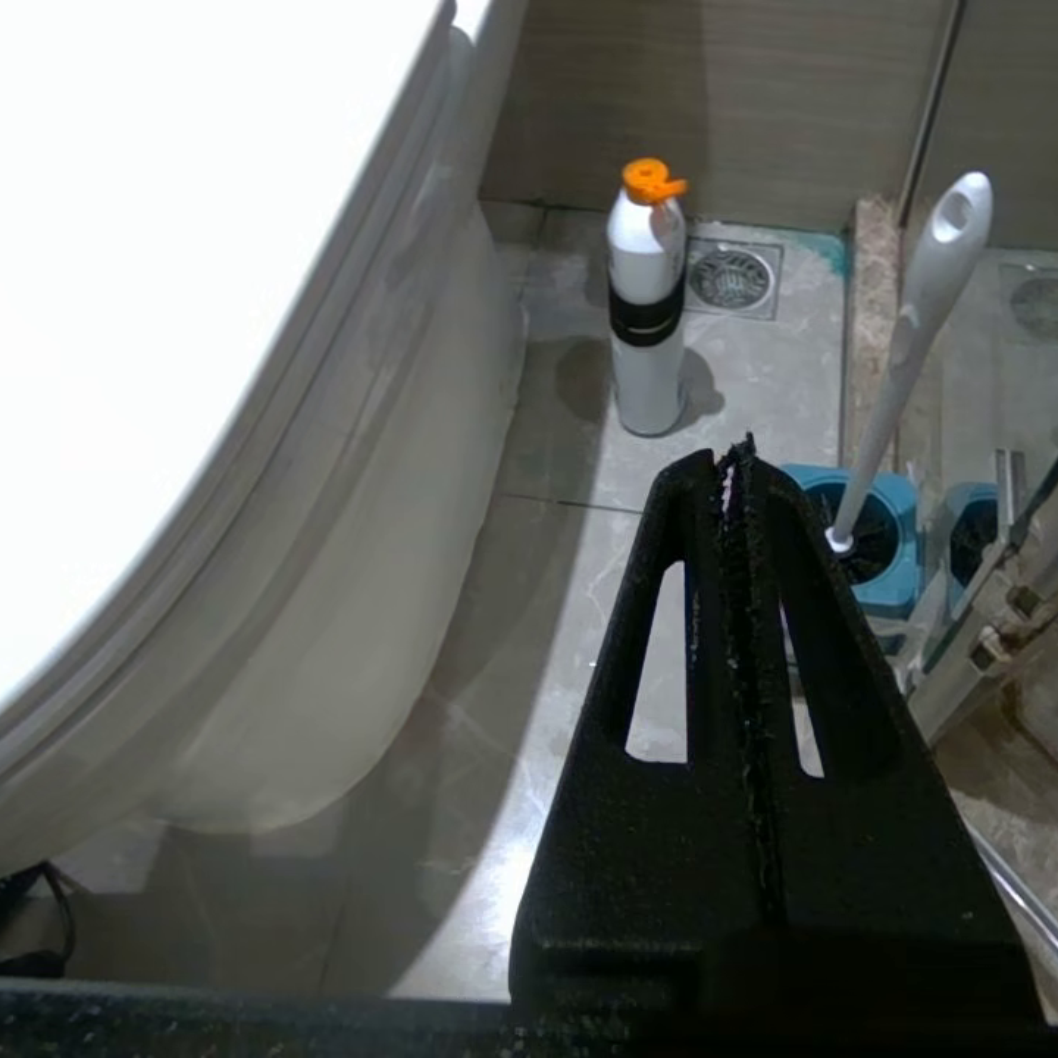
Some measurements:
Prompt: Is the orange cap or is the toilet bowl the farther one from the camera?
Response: The orange cap.

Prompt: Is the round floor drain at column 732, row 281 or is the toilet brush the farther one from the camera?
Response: The round floor drain.

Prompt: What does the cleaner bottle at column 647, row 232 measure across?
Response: 5.6 cm.

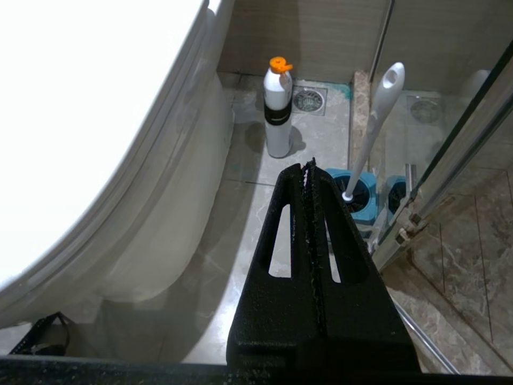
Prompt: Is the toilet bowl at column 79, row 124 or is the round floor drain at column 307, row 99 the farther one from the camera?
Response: The round floor drain.

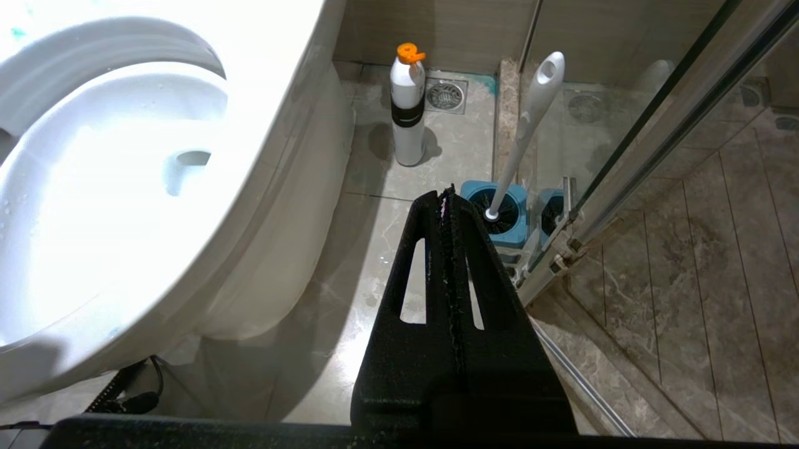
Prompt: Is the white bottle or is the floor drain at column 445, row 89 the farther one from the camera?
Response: The floor drain.

